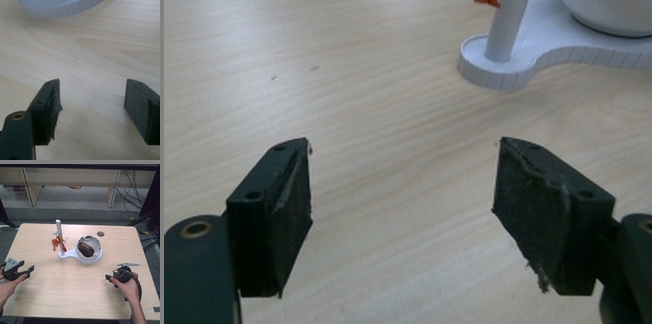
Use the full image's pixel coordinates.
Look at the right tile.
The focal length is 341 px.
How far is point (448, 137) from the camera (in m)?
0.221
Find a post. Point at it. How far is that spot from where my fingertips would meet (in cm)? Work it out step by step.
Where the fingertips would meet: at (405, 159), depth ≈ 11.4 cm
Post: at (514, 10), depth ≈ 23.8 cm
Ahead = object depth - fingertip depth = 23.8 - 11.4 = 12.4 cm
Right of the fingertips ≈ 8.7 cm
Down from the fingertips ≈ -9.7 cm
Straight-line distance = sqrt(ahead^2 + right^2 + down^2) = sqrt(12.4^2 + 8.7^2 + (-9.7)^2) = 18.0 cm
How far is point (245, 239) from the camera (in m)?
0.071
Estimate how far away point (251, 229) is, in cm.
7.0
